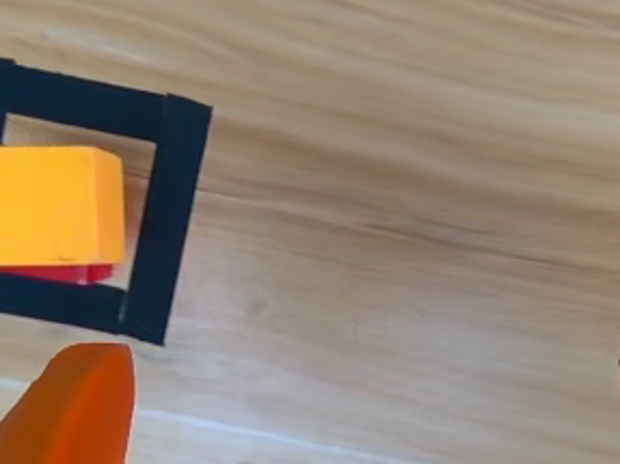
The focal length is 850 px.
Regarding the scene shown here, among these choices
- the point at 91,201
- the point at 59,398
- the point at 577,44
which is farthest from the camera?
the point at 577,44

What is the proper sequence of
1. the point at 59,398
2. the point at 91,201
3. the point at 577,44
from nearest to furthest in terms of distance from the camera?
the point at 59,398, the point at 91,201, the point at 577,44

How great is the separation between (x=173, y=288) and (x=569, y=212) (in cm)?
17.1

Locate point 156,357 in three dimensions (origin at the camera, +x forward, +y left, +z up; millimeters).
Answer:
(360, 65, -54)

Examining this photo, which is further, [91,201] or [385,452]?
[385,452]

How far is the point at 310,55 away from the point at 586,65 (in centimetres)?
11.6

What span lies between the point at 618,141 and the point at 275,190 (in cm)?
14.6

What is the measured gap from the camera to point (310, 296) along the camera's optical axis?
1.179ft

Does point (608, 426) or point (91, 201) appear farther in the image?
point (608, 426)

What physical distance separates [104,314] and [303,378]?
88 millimetres

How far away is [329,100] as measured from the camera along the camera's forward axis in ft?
1.179

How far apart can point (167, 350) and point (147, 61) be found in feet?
0.394

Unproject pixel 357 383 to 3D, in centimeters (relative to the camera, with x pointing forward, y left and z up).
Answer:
(35.9, -2.0, -6.5)

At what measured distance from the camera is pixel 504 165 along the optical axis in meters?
0.359

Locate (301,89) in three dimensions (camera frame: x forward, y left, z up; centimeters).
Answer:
(35.9, 0.3, 5.8)

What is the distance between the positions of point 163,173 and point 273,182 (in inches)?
1.81

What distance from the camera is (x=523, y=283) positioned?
0.359 m

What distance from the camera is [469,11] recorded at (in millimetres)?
359

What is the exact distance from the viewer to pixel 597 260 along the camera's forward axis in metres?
0.358

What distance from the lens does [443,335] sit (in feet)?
1.177

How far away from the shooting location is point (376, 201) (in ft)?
1.178

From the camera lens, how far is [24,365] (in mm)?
360

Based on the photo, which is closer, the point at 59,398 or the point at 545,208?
the point at 59,398
